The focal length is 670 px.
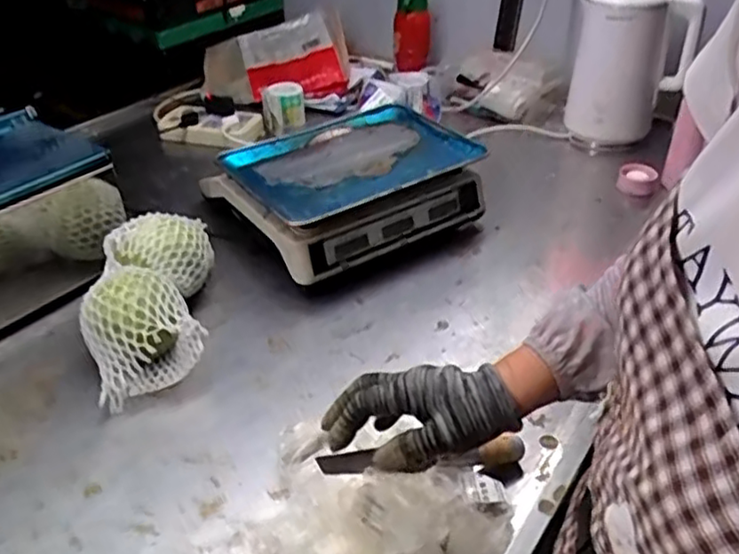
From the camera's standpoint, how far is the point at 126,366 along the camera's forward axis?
27.22 inches

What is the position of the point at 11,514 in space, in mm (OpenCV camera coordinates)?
(-322, 214, 601)

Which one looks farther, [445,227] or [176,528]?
[445,227]

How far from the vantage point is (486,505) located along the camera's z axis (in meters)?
0.579

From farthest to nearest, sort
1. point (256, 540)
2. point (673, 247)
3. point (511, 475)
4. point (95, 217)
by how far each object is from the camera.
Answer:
point (95, 217) → point (511, 475) → point (256, 540) → point (673, 247)

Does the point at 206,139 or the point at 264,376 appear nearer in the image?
the point at 264,376

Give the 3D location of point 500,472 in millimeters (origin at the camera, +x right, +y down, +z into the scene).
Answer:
(123, 183, 625)

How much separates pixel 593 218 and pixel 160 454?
2.439 feet

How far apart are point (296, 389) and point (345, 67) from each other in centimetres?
84.7

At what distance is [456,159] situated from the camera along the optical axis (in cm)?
90.5

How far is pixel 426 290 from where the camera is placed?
33.64 inches

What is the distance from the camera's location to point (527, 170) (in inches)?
49.81

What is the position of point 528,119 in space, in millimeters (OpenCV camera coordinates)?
(305, -302, 1276)

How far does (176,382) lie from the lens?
0.717 meters

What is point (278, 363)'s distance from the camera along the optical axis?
0.750 metres

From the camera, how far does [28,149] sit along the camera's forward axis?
2.733ft

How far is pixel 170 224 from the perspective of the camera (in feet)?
2.635

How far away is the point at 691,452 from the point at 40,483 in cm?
58.5

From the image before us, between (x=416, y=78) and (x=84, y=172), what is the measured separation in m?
0.702

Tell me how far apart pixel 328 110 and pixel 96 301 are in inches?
28.17

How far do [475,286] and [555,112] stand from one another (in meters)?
0.540

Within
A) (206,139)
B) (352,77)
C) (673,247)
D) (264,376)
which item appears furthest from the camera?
(352,77)

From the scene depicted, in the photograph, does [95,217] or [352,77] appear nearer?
[95,217]
